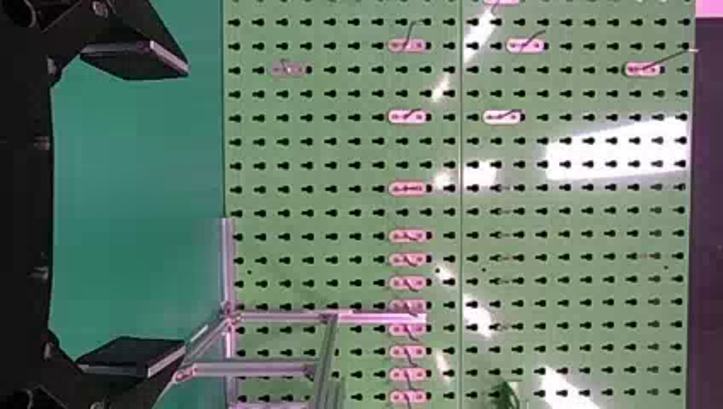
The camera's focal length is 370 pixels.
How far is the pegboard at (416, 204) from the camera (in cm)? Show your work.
True size ≈ 97.7 cm
Opposite edges: (227, 204), (688, 204)
Size in the image = 688 - 227 = 461 px
Depth = focal length · true size / size in the image = 370 · 97.7 / 461 = 78.4 cm
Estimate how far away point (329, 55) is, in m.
0.758
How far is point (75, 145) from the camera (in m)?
0.367
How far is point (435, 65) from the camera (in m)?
0.761
